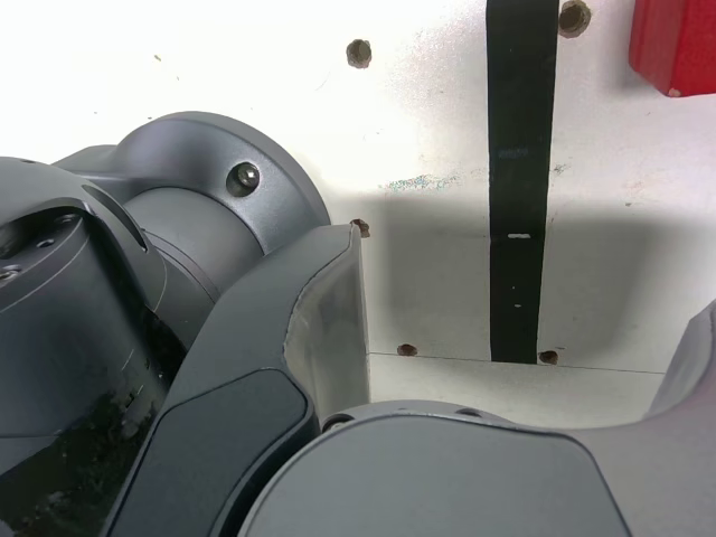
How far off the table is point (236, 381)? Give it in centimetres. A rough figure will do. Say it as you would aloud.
Eleven centimetres.
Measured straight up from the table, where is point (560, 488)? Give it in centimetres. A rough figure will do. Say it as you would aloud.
Twelve centimetres.
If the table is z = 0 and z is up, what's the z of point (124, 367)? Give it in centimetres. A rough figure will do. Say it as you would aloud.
Ten centimetres.
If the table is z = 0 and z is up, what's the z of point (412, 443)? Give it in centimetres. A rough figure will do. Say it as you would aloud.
Twelve centimetres.
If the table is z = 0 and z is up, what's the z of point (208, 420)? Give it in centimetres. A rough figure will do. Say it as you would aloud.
Twelve centimetres.
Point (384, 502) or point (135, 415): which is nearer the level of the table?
Point (135, 415).
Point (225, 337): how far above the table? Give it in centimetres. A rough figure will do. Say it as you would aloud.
Ten centimetres.
